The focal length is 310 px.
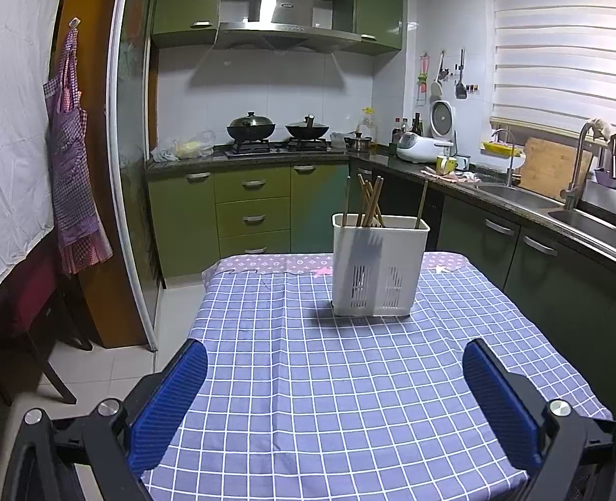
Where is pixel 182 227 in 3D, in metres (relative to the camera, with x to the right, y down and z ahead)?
(-0.765, -0.142, 1.784)

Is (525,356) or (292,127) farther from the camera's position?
(292,127)

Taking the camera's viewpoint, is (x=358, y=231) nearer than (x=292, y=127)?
Yes

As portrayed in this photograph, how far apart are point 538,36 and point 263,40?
1.714 meters

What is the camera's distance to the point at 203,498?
217 millimetres

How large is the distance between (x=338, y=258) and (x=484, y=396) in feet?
1.246

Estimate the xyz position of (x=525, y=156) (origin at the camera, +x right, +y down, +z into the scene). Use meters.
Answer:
(1.109, -0.496, 1.261)

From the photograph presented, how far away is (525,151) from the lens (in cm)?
125.9

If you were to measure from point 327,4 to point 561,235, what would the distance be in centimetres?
238.4

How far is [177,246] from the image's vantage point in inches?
71.95

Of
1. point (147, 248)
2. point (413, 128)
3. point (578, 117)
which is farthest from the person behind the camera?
point (413, 128)

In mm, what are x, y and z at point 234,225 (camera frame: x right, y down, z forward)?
(-458, -154, 1895)

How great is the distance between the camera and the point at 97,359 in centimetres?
125.6

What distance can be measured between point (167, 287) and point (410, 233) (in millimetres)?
1866

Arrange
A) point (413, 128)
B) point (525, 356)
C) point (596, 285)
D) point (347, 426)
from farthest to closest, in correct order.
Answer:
point (413, 128) → point (596, 285) → point (525, 356) → point (347, 426)

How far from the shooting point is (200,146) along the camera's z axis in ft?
6.078

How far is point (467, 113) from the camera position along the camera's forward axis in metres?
1.597

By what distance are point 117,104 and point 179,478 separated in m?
1.372

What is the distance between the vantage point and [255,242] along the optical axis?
198.8 centimetres

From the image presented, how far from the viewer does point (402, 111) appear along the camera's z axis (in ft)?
6.723

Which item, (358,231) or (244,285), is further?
(244,285)

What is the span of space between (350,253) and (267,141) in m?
1.777

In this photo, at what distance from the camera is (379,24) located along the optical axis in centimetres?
176.8
